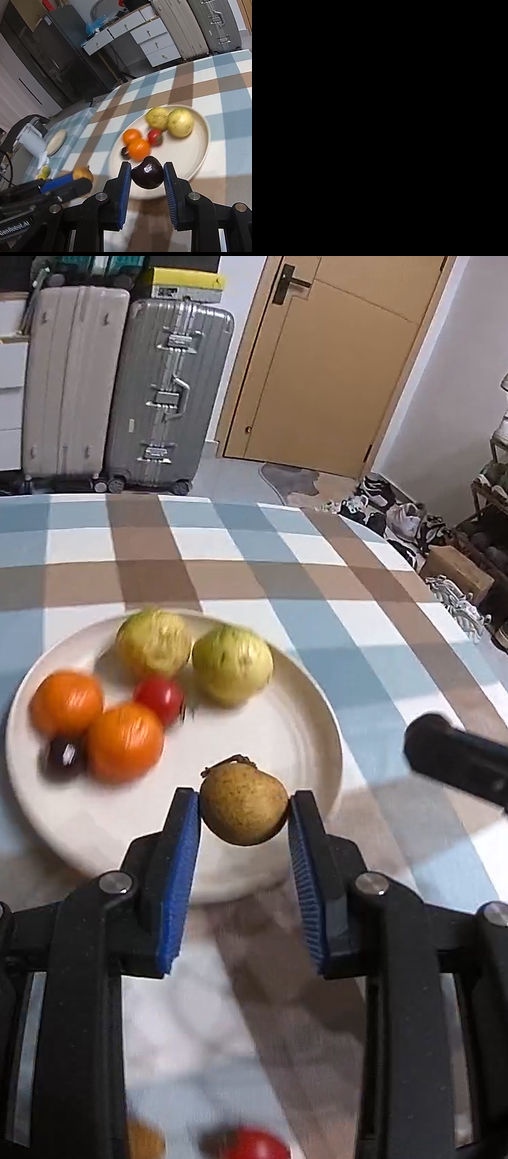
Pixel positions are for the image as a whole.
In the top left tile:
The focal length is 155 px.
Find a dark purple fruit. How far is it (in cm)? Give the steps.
Location: (148, 176)
Opposite edges: (139, 164), (159, 186)
Size in the image = sqrt((159 - 139)**2 + (186 - 164)**2) = 30 px
Physical size ~ 2.5 cm
Distance = focal length * physical size / size in the image = 155 * 2.5 / 30 = 12.9 cm
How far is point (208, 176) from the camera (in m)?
0.208
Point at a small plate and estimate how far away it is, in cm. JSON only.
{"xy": [56, 142], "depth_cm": 82.5}
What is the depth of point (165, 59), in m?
1.526
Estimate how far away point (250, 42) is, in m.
1.231
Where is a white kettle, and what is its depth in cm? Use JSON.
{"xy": [34, 139], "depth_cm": 90.0}
